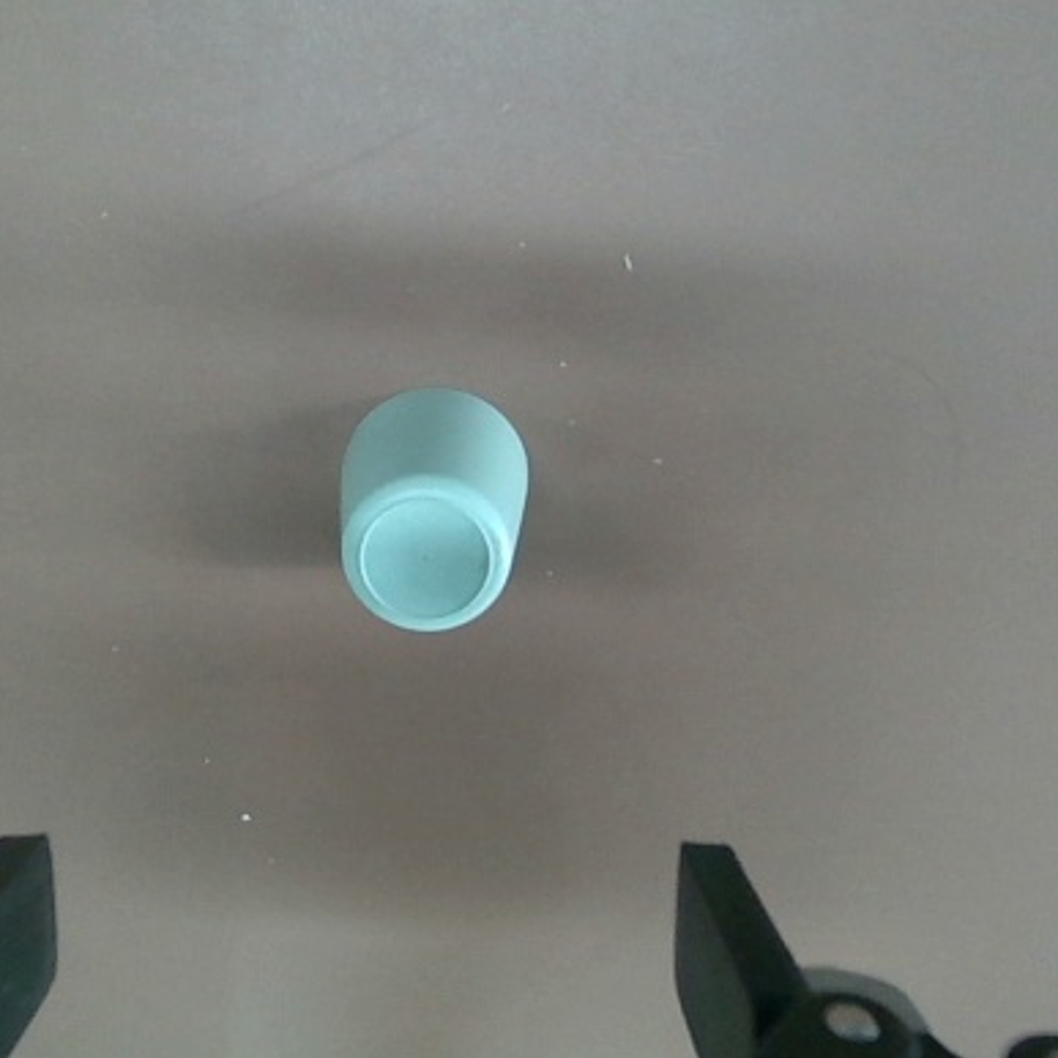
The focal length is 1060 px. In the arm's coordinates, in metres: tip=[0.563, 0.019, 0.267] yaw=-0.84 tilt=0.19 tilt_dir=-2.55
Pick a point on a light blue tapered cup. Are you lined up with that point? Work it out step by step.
Light blue tapered cup: at (436, 471)
Going straight down, the gripper lands at: (422, 494)
Error right in the image ~ 0.004 m
Error up in the image ~ 0.004 m
Image right, in the arm's axes = (cos(yaw), sin(yaw)) = (cos(-0.84), sin(-0.84)) = (0.667, -0.745)
Image up, in the arm's axes = (-sin(yaw), cos(yaw)) = (0.745, 0.667)
Move = error right * image right + error up * image up = 0.004 * (0.667, -0.745) + 0.004 * (0.745, 0.667) = (0.006, 0.000) m
New position = tip + move = (0.563, 0.019) + (0.006, 0.000) = (0.569, 0.019) m
Length of the move = sqrt(0.006**2 + 0.000**2) = 0.006 m
Lined up (within 0.02 m)? 0.006 < 0.02, so yes
